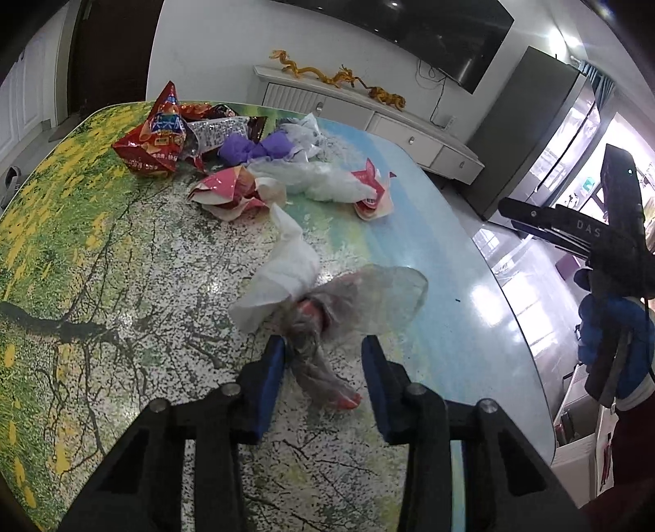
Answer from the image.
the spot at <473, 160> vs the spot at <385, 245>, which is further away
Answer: The spot at <473, 160>
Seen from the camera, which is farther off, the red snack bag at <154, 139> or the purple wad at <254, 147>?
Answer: The purple wad
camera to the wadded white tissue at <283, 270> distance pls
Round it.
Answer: 13 cm
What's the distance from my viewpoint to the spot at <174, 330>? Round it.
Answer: 11 cm
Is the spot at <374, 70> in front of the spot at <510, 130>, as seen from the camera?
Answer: Yes
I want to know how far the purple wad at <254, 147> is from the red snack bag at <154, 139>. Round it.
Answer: 9 cm
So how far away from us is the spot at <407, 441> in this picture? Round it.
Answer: 6 cm
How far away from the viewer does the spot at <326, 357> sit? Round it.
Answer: 14 cm
